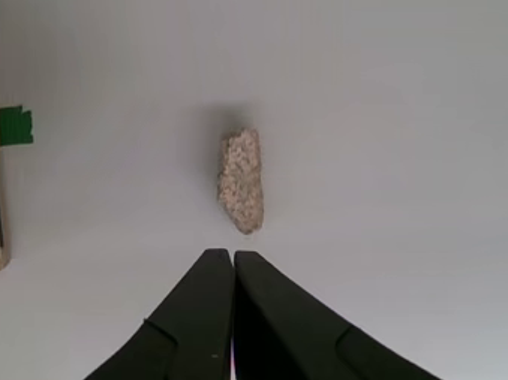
### What's the z-distance of the speckled rock at (240, 166) from the camera?
35.4 cm

### What would the speckled rock at (240, 166) measure tip to tip?
6.2 cm

